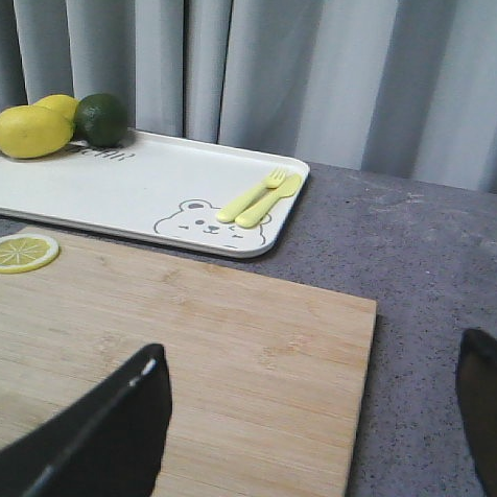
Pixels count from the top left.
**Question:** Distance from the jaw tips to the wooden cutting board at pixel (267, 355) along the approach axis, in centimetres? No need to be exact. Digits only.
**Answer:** 21

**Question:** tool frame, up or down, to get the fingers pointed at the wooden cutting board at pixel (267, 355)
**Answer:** down

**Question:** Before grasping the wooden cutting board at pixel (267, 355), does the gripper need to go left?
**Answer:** yes

